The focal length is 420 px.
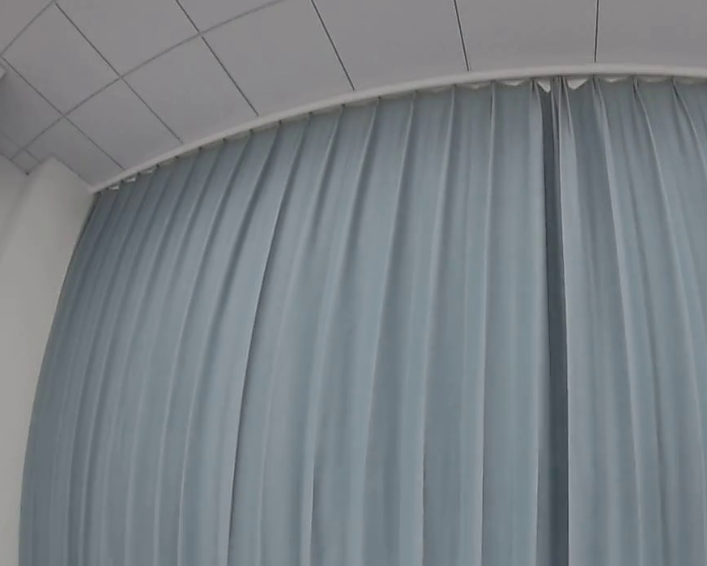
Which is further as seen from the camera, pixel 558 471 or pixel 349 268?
pixel 349 268

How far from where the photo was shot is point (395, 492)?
4.178ft

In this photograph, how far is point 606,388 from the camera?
43.30 inches

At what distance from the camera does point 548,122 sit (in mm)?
1766

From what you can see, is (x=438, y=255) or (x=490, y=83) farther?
(x=490, y=83)

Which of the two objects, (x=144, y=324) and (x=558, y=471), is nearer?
(x=558, y=471)

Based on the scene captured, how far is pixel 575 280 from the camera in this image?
50.93 inches

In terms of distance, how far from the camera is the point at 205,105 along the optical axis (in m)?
2.56

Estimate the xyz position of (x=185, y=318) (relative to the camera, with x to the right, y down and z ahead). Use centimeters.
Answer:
(-79.1, 13.5, 205.3)

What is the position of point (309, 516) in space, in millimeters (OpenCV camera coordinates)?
(-193, 767, 1340)

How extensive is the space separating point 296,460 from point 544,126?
1.71 m

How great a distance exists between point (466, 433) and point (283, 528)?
74.9 centimetres

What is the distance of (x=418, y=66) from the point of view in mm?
2116

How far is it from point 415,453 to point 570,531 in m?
0.55

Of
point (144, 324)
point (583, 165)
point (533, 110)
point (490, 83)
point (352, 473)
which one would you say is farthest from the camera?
point (144, 324)

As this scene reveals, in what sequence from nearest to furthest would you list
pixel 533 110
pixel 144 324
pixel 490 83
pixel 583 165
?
pixel 583 165, pixel 533 110, pixel 490 83, pixel 144 324

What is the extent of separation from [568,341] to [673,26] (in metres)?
1.58

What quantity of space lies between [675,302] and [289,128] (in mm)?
2142

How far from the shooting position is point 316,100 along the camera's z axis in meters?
2.42

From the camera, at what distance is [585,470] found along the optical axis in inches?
38.98

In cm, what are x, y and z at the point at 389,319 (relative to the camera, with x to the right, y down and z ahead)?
(12.6, 12.7, 155.3)

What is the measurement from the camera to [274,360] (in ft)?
5.61

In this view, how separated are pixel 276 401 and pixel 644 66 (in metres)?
2.23
